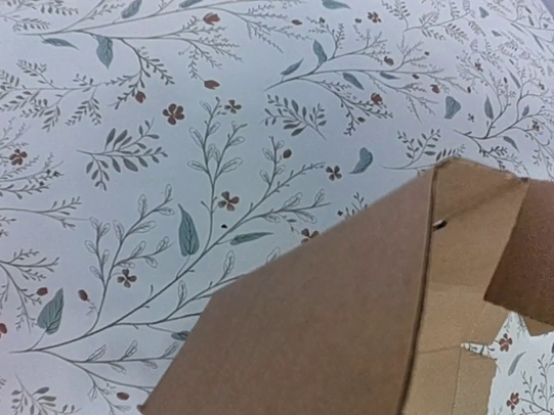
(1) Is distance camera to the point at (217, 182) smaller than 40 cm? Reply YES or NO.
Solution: YES
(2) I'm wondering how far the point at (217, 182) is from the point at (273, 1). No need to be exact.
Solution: about 20 cm
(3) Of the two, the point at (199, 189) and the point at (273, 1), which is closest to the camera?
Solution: the point at (199, 189)
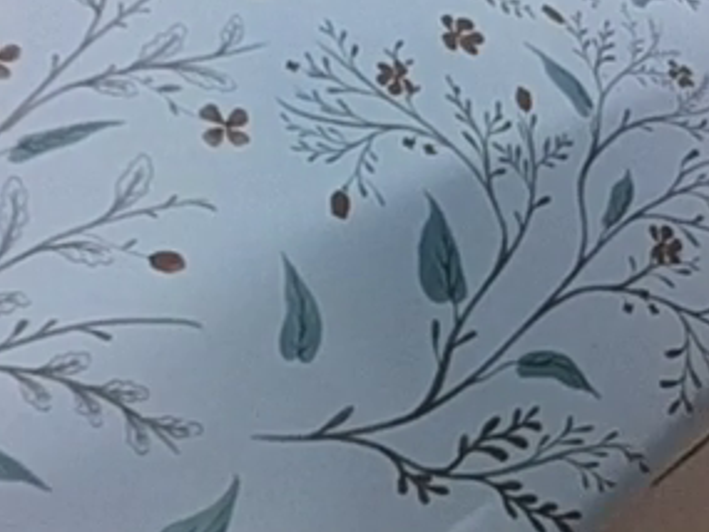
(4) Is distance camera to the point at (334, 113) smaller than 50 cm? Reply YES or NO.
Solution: YES
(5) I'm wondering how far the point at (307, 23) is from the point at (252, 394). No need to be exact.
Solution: about 11 cm
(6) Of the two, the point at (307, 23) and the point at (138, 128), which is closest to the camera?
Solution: the point at (138, 128)
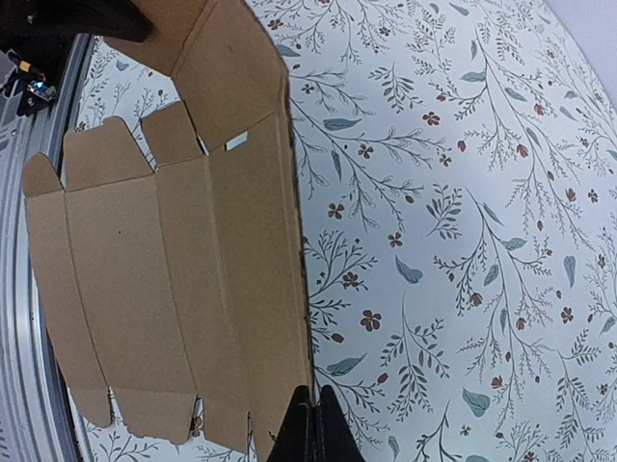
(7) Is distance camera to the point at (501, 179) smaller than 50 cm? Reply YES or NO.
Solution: YES
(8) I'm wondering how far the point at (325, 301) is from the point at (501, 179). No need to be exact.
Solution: about 20 cm
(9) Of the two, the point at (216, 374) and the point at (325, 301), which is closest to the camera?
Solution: the point at (216, 374)
